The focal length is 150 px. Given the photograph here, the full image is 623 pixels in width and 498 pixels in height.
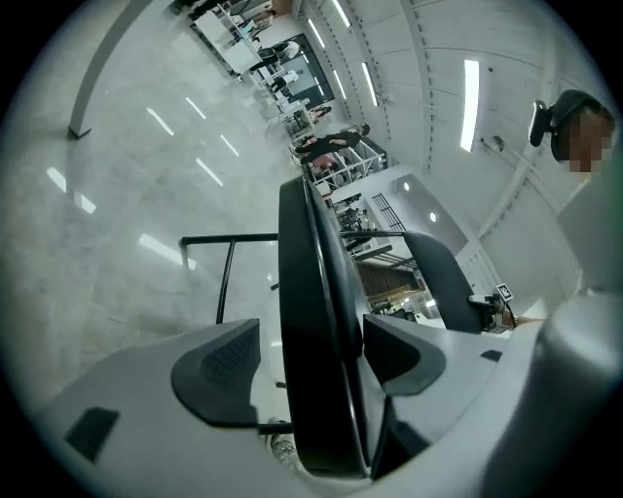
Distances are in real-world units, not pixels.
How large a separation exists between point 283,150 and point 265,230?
2.065m

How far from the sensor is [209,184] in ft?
1.710

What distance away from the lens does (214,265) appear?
44.3 cm

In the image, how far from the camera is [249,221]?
28.42 inches

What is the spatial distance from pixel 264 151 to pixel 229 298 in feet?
4.688

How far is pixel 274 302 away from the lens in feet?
2.197

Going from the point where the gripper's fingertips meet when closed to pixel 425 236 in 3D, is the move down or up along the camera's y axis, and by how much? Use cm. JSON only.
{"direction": "up", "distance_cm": 8.9}

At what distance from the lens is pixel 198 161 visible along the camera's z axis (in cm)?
48.0

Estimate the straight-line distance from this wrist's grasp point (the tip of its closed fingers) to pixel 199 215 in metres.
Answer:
0.550

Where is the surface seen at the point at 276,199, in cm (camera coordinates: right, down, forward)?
(-30.1, -39.2, 118.1)

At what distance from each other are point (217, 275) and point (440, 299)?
0.716m

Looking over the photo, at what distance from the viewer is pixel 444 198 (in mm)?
2458

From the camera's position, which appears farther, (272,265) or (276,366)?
(272,265)

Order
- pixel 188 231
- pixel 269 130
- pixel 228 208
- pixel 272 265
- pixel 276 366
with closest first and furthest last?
pixel 188 231 → pixel 276 366 → pixel 228 208 → pixel 272 265 → pixel 269 130

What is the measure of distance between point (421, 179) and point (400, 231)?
3752 millimetres

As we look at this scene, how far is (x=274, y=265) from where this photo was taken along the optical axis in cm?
80.4

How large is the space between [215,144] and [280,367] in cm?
114.0

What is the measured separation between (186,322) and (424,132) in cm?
402.2

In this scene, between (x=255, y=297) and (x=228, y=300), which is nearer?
(x=228, y=300)

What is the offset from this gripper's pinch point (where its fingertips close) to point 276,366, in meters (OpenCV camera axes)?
(-0.155, 0.439, 0.386)

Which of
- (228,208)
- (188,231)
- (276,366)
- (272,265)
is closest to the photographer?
(188,231)

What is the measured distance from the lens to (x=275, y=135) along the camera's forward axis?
2082 millimetres

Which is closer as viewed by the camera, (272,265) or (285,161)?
(272,265)

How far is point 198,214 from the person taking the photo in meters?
0.434

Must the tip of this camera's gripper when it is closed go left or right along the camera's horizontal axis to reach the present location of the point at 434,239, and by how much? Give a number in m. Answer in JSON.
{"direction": "right", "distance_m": 0.444}

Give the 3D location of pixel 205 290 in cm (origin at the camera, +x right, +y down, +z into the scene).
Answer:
(-32.4, 13.3, 37.8)

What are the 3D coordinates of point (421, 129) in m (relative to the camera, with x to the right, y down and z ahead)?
(2.188, -2.351, 2.067)
